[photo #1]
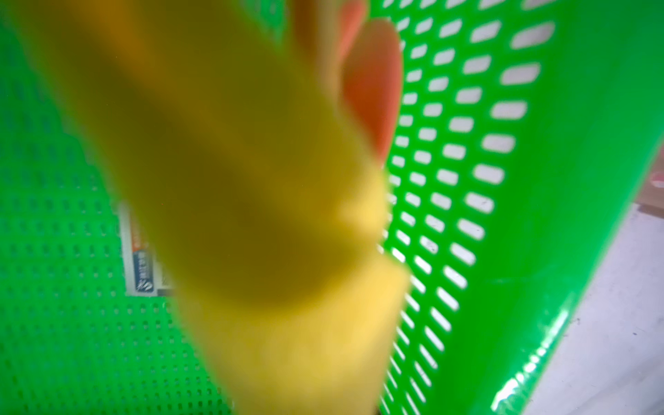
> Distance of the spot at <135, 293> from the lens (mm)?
141
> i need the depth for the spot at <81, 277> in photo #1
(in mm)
132
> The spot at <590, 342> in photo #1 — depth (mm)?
252
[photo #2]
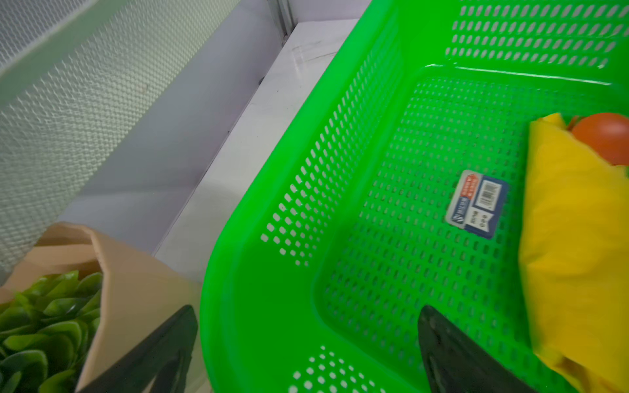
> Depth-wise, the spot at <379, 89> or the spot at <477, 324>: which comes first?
spot at <477, 324>
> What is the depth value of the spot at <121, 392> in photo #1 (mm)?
160
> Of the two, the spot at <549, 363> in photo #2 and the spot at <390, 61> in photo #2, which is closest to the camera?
spot at <549, 363> in photo #2
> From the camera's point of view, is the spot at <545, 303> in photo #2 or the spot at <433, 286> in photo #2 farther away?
spot at <433, 286> in photo #2
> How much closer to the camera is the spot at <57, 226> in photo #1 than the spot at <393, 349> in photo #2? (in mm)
42
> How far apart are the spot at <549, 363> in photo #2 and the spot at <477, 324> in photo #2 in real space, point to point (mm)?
35
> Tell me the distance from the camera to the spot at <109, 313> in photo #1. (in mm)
142
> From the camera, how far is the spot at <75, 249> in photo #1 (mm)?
126
